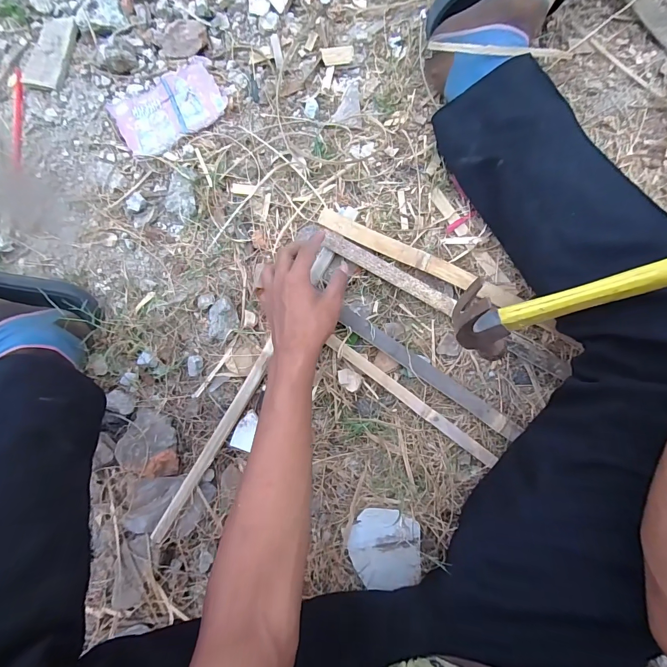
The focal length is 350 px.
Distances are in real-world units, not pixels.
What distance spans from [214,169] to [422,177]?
28.6 cm

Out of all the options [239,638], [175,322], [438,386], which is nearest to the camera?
[239,638]

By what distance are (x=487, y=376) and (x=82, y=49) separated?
2.469 feet

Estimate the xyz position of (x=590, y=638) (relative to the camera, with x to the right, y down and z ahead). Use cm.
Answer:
(22.1, 26.2, 30.2)

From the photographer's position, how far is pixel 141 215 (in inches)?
19.95

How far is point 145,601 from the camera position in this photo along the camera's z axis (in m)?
0.463

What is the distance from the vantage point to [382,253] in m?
0.442

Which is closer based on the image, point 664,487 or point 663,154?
point 664,487

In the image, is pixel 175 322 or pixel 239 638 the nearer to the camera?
pixel 239 638

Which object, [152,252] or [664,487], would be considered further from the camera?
[152,252]

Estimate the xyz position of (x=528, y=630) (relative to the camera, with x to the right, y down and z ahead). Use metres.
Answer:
(0.180, 0.274, 0.325)

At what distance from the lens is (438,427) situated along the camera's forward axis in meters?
0.433

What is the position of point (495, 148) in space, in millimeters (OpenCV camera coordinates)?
(180, -206, 392)

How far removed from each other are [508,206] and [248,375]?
371 mm

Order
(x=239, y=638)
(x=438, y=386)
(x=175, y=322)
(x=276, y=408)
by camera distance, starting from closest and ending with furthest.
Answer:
(x=239, y=638) < (x=276, y=408) < (x=438, y=386) < (x=175, y=322)

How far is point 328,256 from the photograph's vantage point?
45.1 cm

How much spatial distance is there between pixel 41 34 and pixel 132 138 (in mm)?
220

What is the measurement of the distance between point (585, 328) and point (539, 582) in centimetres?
24.6

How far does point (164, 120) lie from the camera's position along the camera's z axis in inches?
20.20

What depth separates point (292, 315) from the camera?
360mm

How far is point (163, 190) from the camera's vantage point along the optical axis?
1.670ft

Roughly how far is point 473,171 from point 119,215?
1.582ft

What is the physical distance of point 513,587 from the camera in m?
0.339
